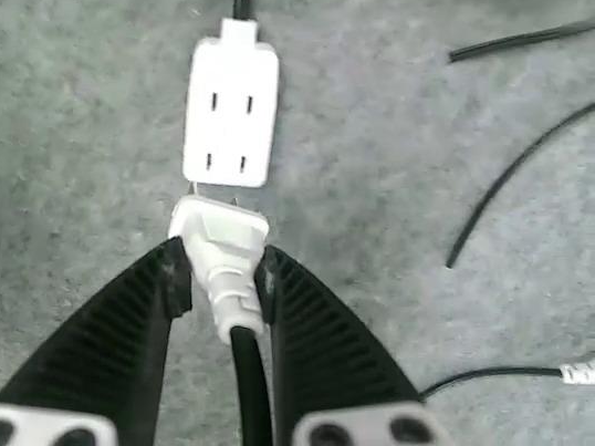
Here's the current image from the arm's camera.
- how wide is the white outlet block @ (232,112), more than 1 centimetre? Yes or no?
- yes
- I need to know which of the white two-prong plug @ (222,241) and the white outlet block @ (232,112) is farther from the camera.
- the white outlet block
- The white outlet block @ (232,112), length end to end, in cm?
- 5.6 centimetres
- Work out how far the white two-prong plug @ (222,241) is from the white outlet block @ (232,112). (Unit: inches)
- 2.3 inches
